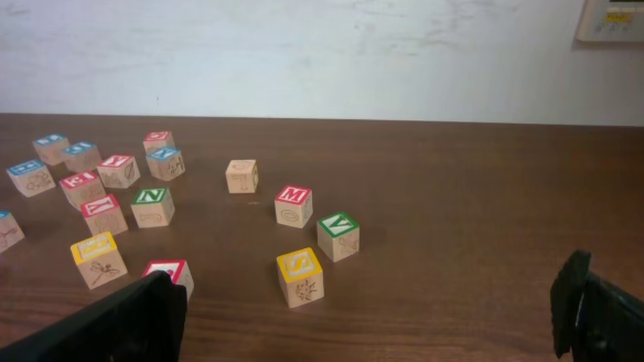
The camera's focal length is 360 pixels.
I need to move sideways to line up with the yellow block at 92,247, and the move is 22 centimetres left.
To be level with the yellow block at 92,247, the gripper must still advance 18 centimetres.
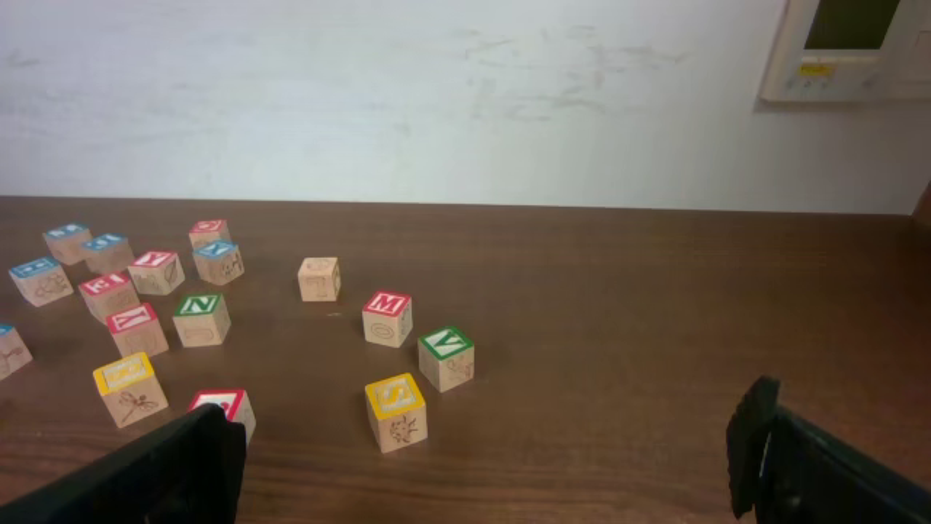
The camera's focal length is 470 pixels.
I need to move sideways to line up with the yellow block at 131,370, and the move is 22 centimetres left.
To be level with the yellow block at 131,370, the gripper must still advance 18 centimetres.
